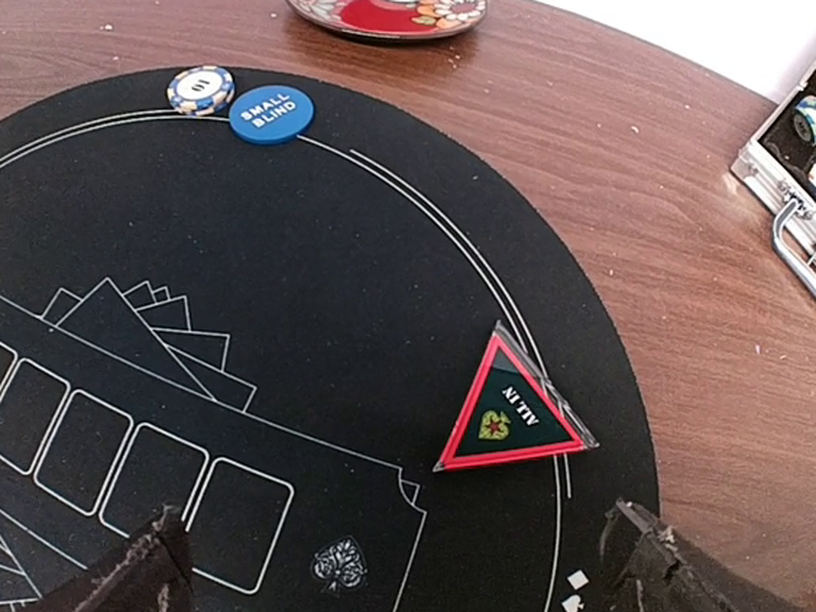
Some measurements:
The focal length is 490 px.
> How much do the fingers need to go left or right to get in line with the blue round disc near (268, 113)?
Left: 7.4 centimeters.
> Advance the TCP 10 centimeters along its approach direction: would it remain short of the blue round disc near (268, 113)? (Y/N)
Y.
